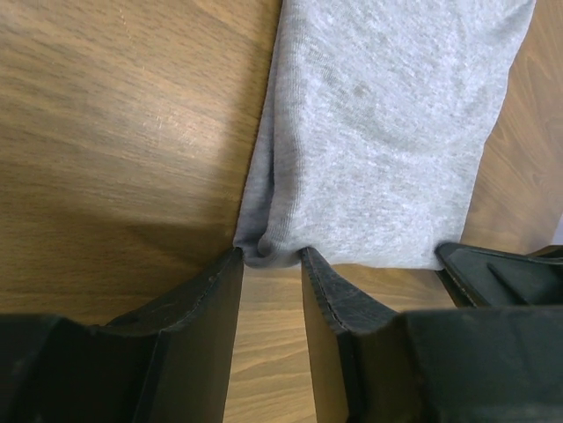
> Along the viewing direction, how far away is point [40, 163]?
about 97mm
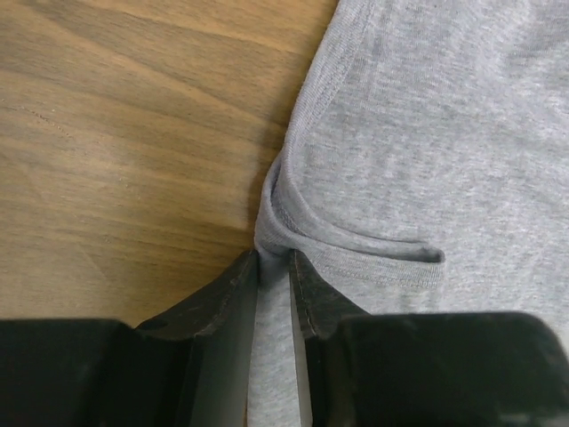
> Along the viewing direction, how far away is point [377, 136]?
about 151mm
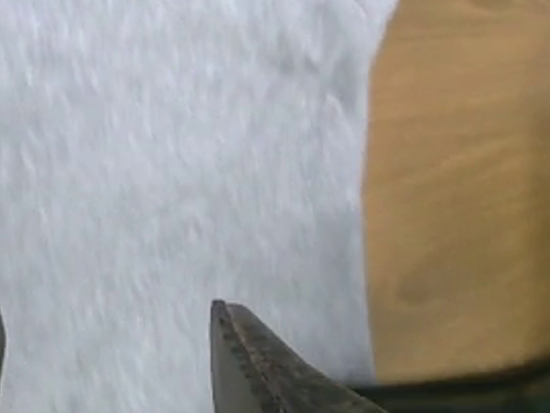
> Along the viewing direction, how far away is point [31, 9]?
about 244mm
